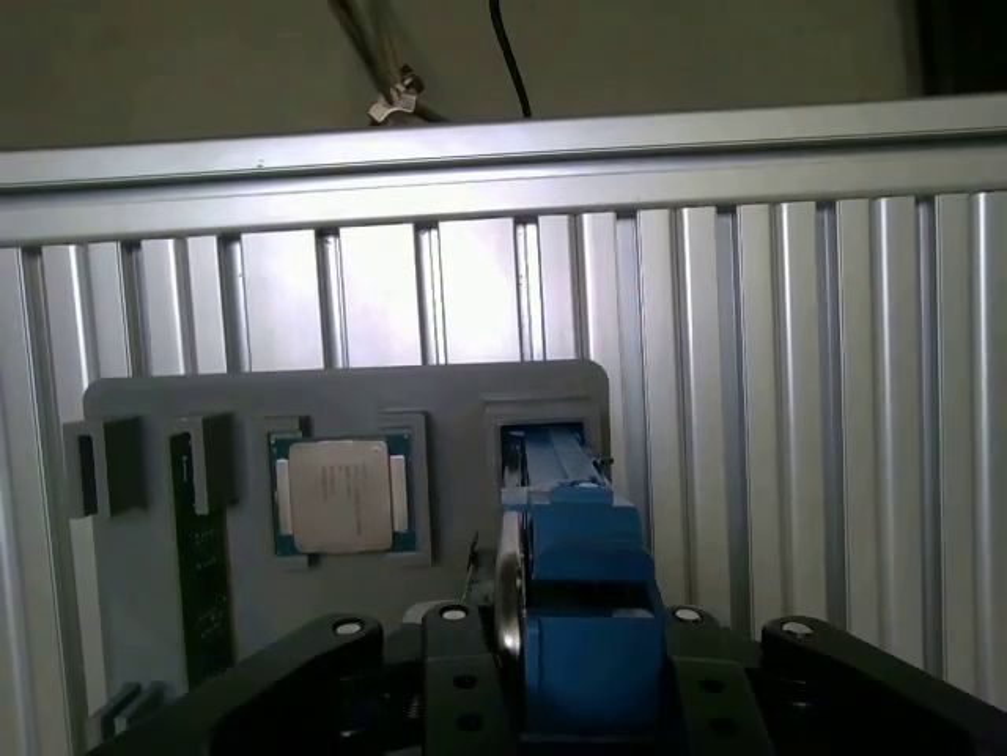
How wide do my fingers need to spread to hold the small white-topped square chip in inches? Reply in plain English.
The small white-topped square chip is approximately 1.5 inches in width.
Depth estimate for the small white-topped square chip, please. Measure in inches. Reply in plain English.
From where the picture was taken, the small white-topped square chip is about 9.0 inches away.
